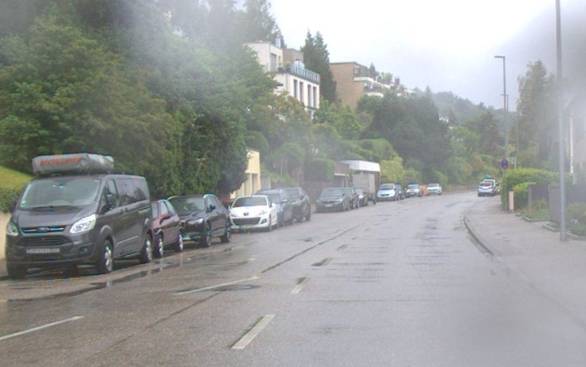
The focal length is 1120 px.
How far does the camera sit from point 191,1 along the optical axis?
7286 centimetres

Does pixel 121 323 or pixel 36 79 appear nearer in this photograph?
pixel 121 323

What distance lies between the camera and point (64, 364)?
10898mm

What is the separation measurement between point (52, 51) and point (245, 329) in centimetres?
2287

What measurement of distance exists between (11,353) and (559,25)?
21.4m

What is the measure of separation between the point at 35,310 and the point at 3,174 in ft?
40.4

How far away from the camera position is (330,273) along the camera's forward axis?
75.5ft

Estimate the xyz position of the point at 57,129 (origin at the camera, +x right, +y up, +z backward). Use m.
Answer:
(-6.74, 1.48, -33.35)

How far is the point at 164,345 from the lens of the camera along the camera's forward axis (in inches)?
482

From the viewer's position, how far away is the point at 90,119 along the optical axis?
111 feet

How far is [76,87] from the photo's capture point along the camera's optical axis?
34323 mm

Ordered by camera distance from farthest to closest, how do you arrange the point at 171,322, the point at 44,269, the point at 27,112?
1. the point at 27,112
2. the point at 44,269
3. the point at 171,322

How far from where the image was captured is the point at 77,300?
2200cm

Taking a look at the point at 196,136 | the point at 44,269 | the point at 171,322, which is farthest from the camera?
the point at 196,136

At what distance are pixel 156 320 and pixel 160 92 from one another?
984 inches

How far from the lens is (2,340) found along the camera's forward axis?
13.3 metres

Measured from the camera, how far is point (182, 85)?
41462 mm

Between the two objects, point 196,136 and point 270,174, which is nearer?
point 196,136

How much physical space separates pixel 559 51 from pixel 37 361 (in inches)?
847

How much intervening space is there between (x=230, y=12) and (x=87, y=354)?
6239cm

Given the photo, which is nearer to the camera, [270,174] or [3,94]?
[3,94]

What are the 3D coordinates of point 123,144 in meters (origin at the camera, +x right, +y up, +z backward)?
(-4.97, 1.11, -33.78)

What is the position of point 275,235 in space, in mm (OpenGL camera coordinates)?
(-676, -2072, -47383)
